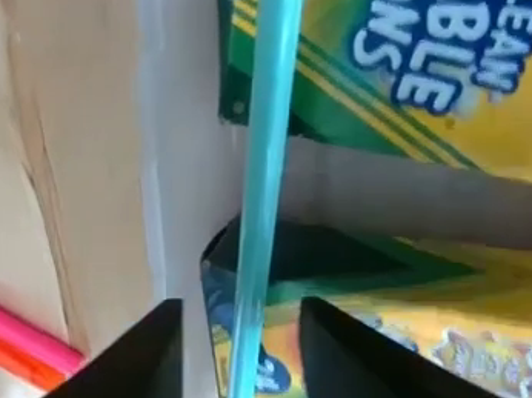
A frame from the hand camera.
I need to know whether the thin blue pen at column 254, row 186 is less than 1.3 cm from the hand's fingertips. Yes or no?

No.

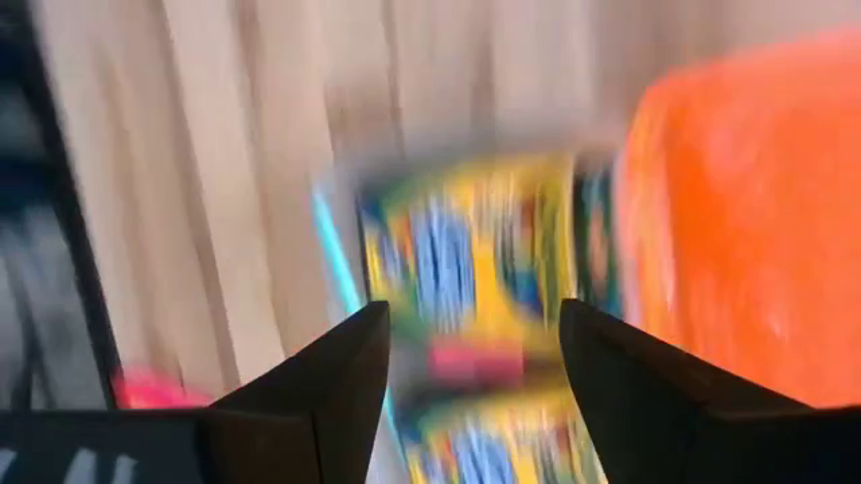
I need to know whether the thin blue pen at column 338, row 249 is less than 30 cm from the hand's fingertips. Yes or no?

Yes.

